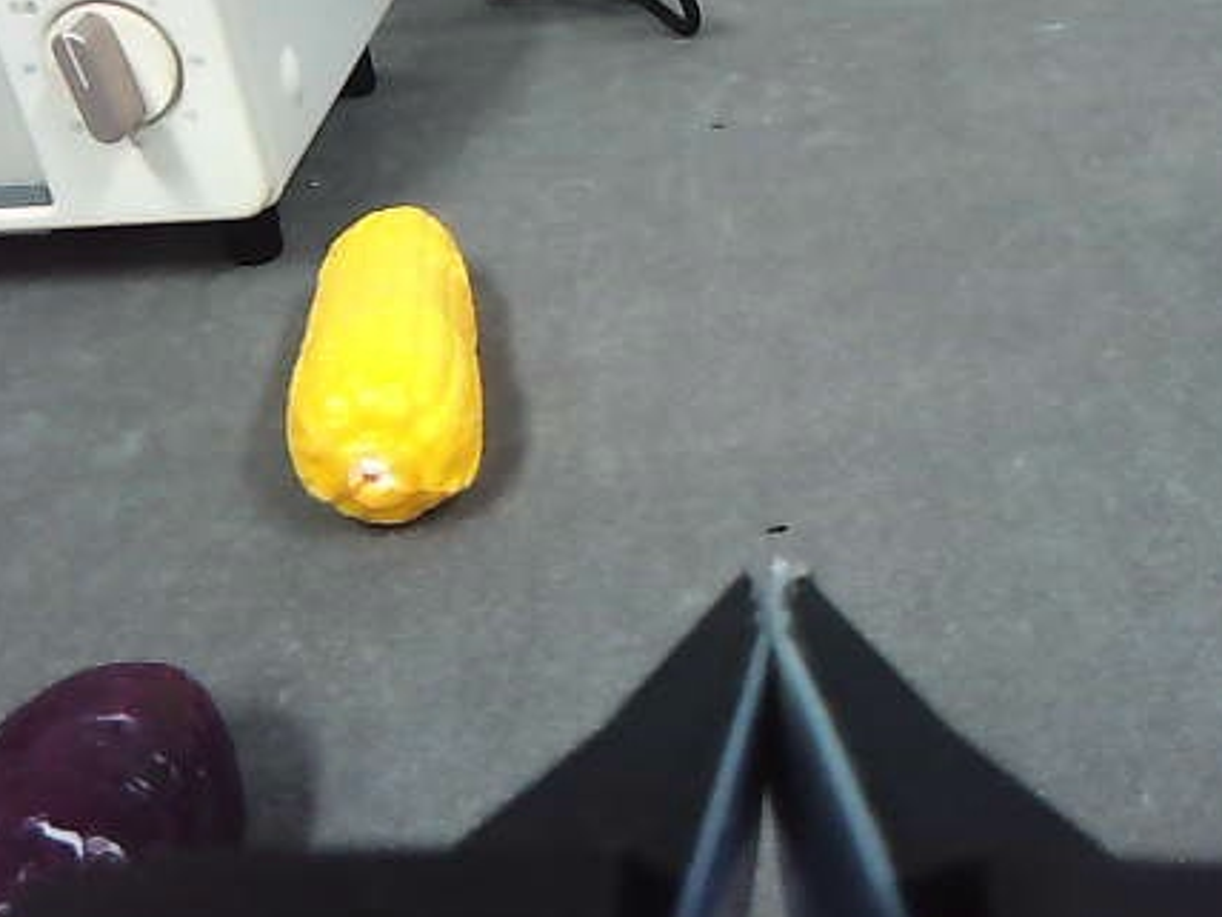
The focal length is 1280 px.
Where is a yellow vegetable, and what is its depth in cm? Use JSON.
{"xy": [381, 424], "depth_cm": 29.7}
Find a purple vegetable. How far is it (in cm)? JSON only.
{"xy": [115, 767], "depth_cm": 21.0}
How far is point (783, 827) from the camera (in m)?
0.115
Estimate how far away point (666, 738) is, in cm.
9.3
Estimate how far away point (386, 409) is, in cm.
29.8
